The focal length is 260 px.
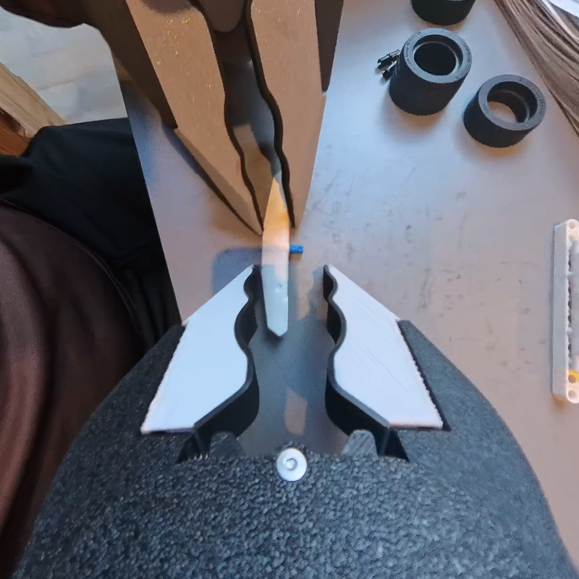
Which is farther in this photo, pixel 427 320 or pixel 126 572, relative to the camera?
pixel 427 320

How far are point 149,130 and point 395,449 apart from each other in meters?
0.22

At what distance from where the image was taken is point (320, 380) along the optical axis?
142 millimetres

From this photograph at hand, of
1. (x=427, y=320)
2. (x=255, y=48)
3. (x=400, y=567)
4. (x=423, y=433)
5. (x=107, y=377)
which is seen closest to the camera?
(x=400, y=567)

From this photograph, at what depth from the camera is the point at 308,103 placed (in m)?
0.12

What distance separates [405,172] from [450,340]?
10.7 centimetres

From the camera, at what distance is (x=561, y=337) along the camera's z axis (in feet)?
0.46

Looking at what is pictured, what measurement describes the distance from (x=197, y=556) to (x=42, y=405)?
0.545 ft

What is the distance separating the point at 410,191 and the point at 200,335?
6.01 inches

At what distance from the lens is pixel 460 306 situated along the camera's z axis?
15.0cm

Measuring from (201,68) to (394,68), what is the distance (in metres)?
0.14

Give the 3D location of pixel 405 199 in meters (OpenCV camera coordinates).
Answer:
(0.073, -0.057, 0.165)

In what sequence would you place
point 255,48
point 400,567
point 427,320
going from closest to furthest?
point 400,567 → point 255,48 → point 427,320

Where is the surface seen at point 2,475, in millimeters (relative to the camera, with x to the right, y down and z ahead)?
(-140, 91, 130)

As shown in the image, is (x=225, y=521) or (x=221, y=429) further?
(x=221, y=429)

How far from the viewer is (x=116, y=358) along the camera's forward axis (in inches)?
7.98

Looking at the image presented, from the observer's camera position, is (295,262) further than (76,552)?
Yes

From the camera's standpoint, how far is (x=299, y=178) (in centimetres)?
13.7

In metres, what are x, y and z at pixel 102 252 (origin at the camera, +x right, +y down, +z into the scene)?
(-0.175, -0.035, 0.252)

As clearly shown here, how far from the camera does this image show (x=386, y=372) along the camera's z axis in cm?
7.5

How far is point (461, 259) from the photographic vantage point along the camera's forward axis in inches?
6.16

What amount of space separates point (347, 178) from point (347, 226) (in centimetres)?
3.3

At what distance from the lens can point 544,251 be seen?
157mm
